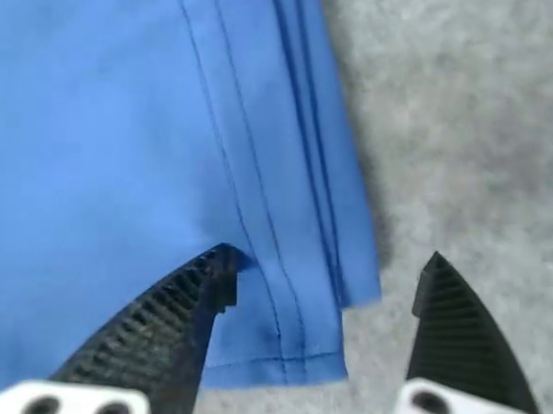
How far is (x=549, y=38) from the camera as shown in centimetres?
11.0

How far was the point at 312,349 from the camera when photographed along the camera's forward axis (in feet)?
0.479

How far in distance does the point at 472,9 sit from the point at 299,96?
0.047 meters

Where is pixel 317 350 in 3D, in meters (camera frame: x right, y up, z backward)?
(0.014, -0.048, -0.146)

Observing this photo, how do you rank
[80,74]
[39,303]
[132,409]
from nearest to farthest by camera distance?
[132,409] < [80,74] < [39,303]

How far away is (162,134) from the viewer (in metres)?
0.123

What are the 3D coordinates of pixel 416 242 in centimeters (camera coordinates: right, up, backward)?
(4.4, -1.1, -13.8)

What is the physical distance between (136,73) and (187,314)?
6.5 cm

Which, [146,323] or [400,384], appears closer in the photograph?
[146,323]

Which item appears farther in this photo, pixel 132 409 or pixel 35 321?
pixel 35 321

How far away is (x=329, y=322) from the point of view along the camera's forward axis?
0.454 feet

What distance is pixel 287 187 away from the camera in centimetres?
12.6

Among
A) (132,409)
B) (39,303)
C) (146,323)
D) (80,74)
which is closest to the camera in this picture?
(132,409)

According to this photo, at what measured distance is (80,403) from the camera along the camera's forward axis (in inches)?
2.86

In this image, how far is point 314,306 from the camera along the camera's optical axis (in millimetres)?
136

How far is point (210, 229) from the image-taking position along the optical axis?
0.132m

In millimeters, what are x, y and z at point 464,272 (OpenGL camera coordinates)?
(60, -21, -142)

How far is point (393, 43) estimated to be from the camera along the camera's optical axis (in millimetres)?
112

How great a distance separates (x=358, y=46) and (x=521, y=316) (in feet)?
0.344

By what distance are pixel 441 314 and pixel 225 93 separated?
0.077 meters

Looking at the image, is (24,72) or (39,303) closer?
(24,72)

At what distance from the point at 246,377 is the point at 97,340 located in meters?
0.076

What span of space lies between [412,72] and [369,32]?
15 millimetres
